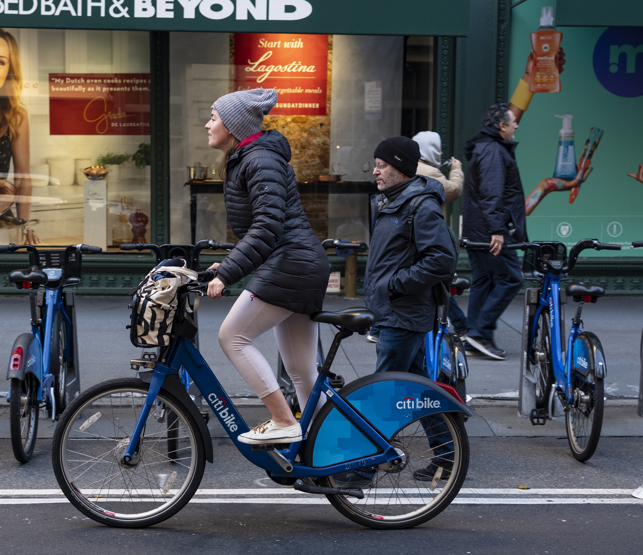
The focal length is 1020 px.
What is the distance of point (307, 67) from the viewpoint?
11292 millimetres

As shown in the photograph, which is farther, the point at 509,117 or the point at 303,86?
the point at 303,86

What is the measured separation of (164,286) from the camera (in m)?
4.56

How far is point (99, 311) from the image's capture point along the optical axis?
10.4 meters

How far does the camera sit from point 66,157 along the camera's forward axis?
440 inches

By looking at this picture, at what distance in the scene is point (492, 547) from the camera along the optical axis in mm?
4674

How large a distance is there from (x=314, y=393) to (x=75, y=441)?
3.73 ft

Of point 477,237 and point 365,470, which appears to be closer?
point 365,470

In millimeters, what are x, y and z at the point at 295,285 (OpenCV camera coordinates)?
(-120, 38, 4737)

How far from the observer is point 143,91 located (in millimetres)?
11138

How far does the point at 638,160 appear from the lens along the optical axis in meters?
11.4

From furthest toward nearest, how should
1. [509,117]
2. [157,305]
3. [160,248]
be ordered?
1. [509,117]
2. [160,248]
3. [157,305]

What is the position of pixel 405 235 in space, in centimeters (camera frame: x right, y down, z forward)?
(43, -22, 526)

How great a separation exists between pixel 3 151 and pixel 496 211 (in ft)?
18.8

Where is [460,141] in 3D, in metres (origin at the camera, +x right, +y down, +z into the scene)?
(1.51, -1.46, 11.12)

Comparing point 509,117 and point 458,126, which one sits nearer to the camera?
point 509,117

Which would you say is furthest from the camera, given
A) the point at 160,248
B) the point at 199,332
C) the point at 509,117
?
the point at 199,332

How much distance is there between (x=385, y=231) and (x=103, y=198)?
6569 mm

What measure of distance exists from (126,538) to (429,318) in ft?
6.19

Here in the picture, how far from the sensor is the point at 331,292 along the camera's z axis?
11233 mm

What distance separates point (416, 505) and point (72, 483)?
64.6 inches

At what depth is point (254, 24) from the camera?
9403mm

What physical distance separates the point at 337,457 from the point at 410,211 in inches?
51.8
